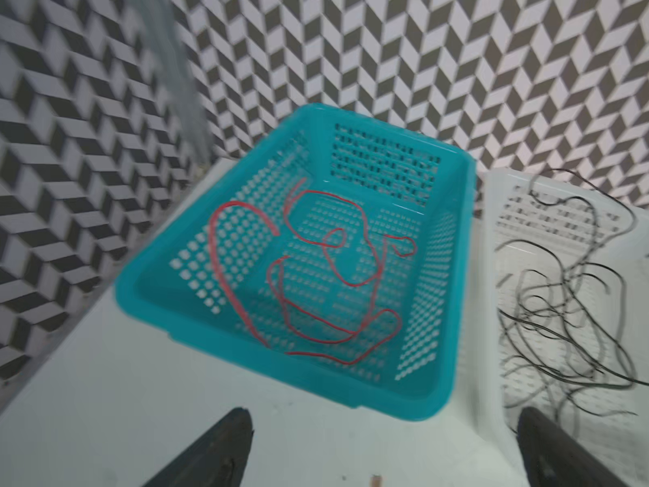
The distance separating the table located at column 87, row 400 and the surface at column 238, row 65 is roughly 450 mm.
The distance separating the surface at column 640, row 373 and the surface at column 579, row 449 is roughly 402 mm.
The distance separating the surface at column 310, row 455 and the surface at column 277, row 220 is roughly 279 mm.
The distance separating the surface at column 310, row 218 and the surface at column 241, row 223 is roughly 124 mm.
